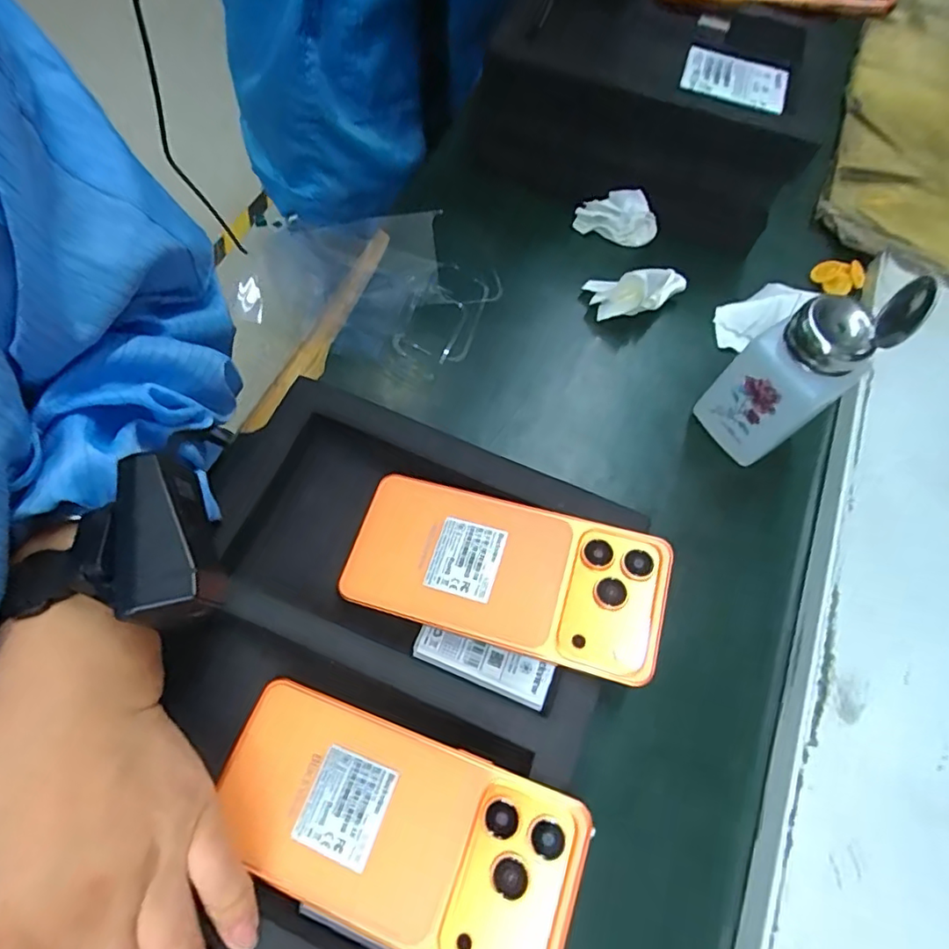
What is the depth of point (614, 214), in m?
0.41
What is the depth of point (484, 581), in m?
0.29
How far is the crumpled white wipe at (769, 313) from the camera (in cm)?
39.6
